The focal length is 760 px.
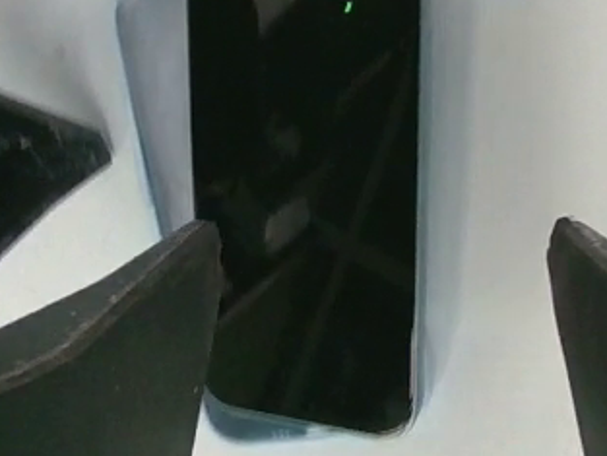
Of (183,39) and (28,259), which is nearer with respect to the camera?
(183,39)

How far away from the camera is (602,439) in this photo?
11.4 cm

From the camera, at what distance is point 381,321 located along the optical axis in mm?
235

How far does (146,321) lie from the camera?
0.360 feet

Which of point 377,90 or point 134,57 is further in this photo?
point 134,57

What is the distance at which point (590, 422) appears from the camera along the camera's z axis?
120mm

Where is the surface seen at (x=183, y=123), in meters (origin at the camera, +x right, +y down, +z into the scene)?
(-0.038, -0.034, 0.247)

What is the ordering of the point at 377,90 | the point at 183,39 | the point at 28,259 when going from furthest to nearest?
the point at 28,259
the point at 183,39
the point at 377,90

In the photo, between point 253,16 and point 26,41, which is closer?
point 253,16

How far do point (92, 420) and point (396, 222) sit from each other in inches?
5.74

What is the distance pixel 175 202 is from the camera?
0.831 feet

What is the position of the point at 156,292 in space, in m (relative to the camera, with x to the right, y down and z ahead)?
(-0.021, 0.009, 0.114)

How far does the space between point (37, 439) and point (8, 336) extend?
22 millimetres

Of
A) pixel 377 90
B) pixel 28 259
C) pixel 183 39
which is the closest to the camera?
pixel 377 90

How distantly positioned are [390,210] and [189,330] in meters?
0.108

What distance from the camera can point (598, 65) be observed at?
0.672ft

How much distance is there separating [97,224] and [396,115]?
0.108m

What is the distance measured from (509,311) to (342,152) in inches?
2.71

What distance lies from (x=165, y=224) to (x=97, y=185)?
0.087ft

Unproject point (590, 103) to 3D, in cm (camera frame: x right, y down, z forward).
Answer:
(8.1, -3.5, 20.8)

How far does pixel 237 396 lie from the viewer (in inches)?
10.10

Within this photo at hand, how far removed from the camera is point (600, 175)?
21.1 cm

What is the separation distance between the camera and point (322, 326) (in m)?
0.241
